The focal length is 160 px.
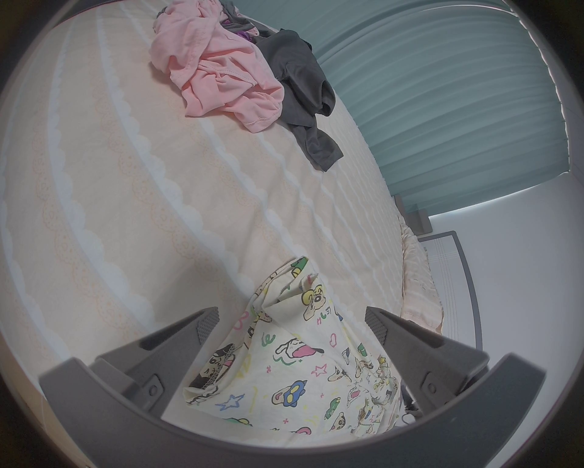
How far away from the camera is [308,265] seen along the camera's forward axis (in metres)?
0.180

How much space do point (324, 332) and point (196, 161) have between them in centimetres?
24.4

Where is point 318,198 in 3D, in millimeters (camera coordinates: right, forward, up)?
(45, 266, 61)

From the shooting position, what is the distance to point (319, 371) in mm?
161

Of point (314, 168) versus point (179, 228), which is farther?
point (314, 168)

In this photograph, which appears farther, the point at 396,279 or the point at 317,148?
the point at 396,279

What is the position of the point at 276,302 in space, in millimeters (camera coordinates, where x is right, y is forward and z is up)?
(-15, 149, -68)

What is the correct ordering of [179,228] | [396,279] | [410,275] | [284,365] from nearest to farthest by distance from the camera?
[179,228] → [284,365] → [396,279] → [410,275]

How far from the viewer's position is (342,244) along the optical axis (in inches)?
11.46

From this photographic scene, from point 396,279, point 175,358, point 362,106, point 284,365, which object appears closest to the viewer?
point 175,358

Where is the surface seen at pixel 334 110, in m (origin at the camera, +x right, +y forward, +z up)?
(0.190, 0.572, 0.543)

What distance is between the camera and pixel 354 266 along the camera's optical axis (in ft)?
1.014

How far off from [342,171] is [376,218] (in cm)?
24.9

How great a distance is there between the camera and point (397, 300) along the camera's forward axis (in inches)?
21.46

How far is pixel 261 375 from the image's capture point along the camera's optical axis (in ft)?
0.369

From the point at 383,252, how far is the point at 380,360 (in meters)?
0.342

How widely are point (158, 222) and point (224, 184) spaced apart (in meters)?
0.075

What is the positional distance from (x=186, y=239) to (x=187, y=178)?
0.057m

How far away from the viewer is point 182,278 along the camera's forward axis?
0.346ft

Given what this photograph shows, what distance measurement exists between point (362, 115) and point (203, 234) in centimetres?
145.3

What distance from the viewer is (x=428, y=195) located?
123.0 cm

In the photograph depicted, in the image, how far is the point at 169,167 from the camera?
11.3cm

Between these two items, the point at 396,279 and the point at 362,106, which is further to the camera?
the point at 362,106
